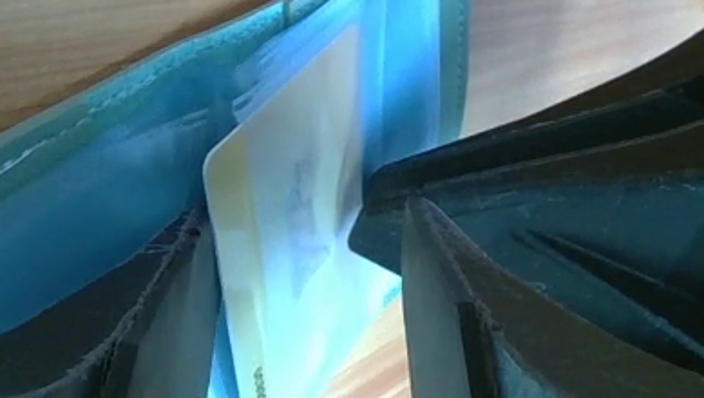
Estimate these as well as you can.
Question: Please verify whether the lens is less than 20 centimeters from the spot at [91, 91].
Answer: yep

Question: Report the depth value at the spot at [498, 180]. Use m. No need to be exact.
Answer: From the viewpoint of this photo, the spot at [498, 180] is 0.16 meters away.

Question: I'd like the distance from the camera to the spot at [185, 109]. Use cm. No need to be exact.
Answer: Relative to the camera, the spot at [185, 109] sits at a depth of 14 centimeters.

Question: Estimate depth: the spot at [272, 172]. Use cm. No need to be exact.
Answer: The spot at [272, 172] is at a depth of 15 centimeters.

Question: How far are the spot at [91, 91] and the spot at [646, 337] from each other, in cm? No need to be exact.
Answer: distance from the spot at [91, 91] to the spot at [646, 337] is roughly 12 centimeters

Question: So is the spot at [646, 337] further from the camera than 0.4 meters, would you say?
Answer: nope

